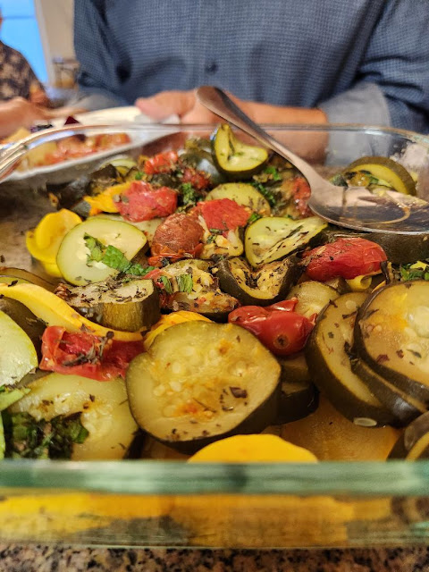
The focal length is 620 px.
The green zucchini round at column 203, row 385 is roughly 5.1 centimetres across.
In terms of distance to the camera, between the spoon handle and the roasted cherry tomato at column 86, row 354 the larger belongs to the spoon handle.
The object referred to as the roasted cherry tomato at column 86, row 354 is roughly 3.6 centimetres long.
